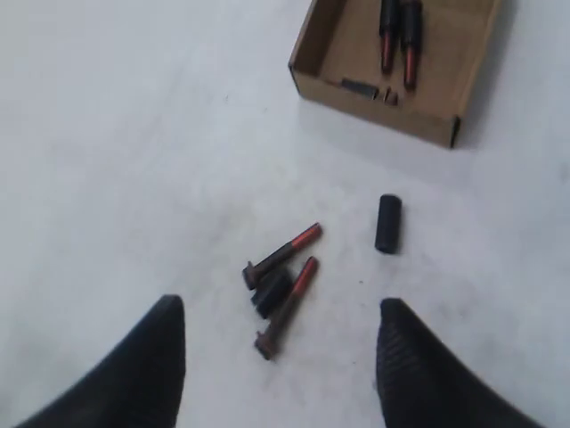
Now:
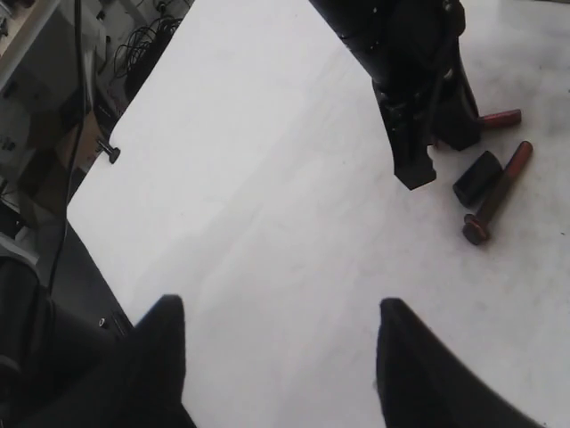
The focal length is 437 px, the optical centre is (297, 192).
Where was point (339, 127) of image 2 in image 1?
[142, 222]
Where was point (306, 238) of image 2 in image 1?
hidden
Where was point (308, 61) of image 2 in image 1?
[100, 135]
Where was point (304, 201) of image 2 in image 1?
[109, 317]
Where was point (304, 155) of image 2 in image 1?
[104, 258]
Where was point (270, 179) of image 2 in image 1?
[67, 289]
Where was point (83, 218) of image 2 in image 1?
out of view
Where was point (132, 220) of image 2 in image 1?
out of view
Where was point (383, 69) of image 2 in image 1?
moved
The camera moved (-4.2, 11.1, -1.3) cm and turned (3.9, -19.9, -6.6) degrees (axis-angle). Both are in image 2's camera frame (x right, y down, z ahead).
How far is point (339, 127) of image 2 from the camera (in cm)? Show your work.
Match in image 1: (142, 222)
Lens distortion: small
Without the rotation = (142, 222) rotated by (-3.9, 19.9, 6.6) degrees = (295, 241)
Shift in y = 241 - 127 = 114 px
Pixels from centre = 241 - 192 = 49 px
Depth = (focal length * move down - pixels from centre * move ahead) / shift = (437 * 11.1 - 49 * (-1.3)) / 114 = (4850.7 - (-63.7)) / 114 = 4914.4 / 114 = 43.1 cm
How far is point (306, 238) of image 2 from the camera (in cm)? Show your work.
Match in image 1: hidden, so can't triangulate
Estimated depth ≈ 38.5 cm
